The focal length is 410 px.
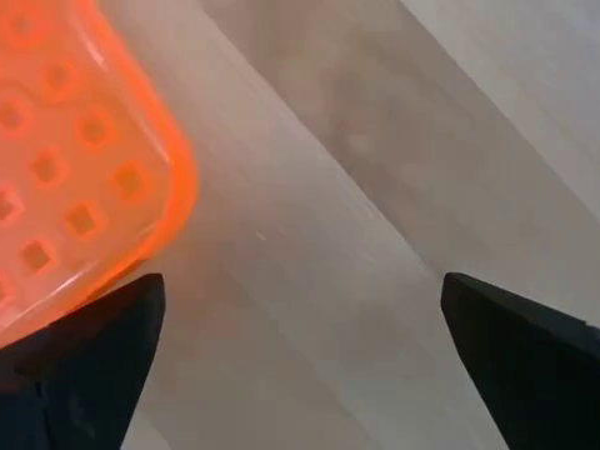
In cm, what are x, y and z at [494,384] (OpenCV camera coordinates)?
(4.3, 3.6, 9.3)

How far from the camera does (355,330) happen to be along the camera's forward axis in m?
0.124

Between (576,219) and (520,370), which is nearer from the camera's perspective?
(520,370)

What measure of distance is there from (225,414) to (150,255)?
0.054 metres

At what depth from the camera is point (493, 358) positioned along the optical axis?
3.66 inches

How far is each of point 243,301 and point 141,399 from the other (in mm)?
43

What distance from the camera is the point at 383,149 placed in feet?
0.417

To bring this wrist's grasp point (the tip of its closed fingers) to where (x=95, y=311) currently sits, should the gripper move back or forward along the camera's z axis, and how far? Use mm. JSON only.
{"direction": "back", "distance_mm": 33}

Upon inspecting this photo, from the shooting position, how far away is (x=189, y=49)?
126 mm

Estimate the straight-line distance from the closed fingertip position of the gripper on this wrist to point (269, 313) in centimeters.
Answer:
2.1

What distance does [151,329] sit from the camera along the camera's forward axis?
0.092m

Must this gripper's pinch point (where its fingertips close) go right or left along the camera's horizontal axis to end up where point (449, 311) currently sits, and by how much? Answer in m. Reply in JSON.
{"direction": "right", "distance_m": 0.037}

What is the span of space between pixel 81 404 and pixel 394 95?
0.115m

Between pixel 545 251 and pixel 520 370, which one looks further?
pixel 545 251

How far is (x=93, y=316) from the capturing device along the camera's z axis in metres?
0.074

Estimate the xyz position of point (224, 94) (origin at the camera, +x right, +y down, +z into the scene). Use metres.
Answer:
(-0.024, -0.041, 0.126)

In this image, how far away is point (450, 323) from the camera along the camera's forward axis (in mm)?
111

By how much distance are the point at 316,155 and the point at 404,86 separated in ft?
0.114

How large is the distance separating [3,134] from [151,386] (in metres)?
0.088

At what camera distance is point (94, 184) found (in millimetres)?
118

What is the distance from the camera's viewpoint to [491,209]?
127 mm

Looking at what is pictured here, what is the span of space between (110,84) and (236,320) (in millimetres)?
82

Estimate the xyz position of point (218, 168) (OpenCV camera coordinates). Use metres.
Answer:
(-0.026, -0.018, 0.125)

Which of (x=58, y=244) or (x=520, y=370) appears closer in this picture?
(x=520, y=370)

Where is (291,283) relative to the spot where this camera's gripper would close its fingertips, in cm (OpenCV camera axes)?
(-0.7, -0.1, 1.5)
